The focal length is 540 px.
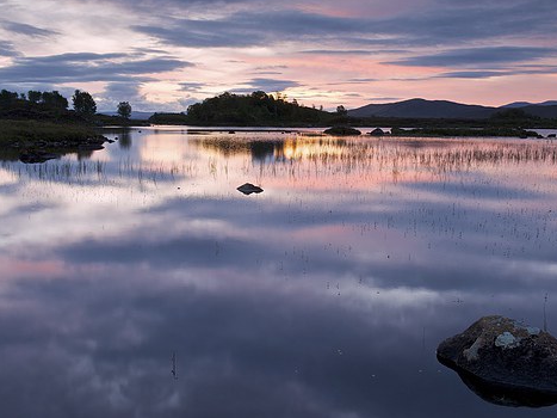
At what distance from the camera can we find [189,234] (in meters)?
19.7

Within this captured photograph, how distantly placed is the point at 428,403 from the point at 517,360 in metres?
1.83

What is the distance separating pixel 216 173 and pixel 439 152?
91.7ft

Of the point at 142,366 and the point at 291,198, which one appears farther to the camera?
the point at 291,198

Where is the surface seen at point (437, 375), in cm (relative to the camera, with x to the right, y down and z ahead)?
(278, 292, 935)

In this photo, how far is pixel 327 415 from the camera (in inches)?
319

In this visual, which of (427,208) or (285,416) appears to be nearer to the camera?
(285,416)

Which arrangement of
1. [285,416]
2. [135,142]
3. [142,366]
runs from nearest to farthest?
1. [285,416]
2. [142,366]
3. [135,142]

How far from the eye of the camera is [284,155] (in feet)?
169

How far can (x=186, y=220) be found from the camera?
2217 cm

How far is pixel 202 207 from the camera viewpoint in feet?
83.0

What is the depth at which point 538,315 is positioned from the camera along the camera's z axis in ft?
38.9

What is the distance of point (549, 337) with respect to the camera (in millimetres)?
9163

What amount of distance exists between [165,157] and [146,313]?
4177 centimetres

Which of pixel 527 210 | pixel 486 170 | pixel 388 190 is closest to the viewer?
pixel 527 210

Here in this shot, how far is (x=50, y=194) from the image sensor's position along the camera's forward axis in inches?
1125

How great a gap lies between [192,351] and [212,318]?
172 cm

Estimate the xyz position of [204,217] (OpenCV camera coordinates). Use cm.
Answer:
(-309, 38, 2274)

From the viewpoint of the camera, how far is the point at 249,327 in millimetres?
11435

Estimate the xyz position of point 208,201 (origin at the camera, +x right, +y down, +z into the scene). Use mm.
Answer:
(-3481, -383, 26883)

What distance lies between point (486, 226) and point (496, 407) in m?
13.7

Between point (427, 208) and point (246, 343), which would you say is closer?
point (246, 343)

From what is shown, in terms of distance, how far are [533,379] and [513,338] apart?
0.72 metres
